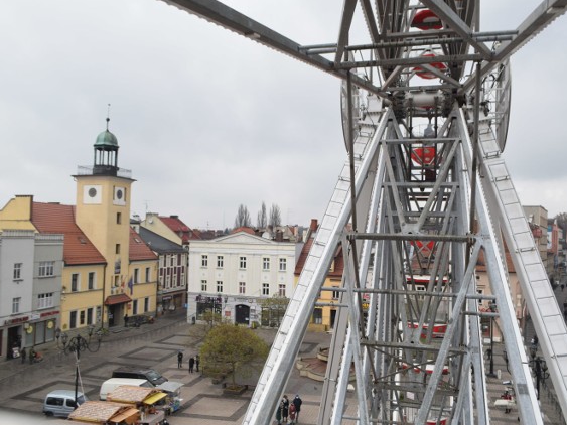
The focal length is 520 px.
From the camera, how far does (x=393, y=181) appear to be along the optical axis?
797cm

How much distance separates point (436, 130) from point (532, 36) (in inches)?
234

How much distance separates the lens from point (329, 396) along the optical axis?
7931mm

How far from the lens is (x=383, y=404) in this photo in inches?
355

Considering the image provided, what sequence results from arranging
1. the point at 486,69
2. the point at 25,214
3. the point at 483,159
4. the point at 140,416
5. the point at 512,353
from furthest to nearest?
the point at 25,214
the point at 140,416
the point at 483,159
the point at 486,69
the point at 512,353

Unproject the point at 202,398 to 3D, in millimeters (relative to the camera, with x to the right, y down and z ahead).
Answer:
(-3702, 8545, 23782)

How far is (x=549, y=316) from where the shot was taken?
5431 mm

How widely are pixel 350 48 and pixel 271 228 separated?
57.7m

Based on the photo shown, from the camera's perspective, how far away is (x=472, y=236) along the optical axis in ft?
19.5

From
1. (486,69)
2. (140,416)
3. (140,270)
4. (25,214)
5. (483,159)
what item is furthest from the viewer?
(140,270)

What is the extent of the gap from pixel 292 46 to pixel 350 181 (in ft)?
6.97

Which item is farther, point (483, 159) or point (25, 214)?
point (25, 214)

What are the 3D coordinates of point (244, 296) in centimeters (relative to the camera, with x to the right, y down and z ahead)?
(-321, 688, 4228)

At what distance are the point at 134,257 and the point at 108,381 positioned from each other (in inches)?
878

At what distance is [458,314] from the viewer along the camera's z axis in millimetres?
5673

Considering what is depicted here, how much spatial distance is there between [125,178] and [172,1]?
41.1 meters

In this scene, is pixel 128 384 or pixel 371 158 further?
pixel 128 384

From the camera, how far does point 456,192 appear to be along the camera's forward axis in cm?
871

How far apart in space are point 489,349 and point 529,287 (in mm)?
28160

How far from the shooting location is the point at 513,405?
71.2 ft

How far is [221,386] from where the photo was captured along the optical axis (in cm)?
2568

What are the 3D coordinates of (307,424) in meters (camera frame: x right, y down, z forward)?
(0.97, 8.51, 20.71)

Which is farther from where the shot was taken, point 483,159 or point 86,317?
point 86,317
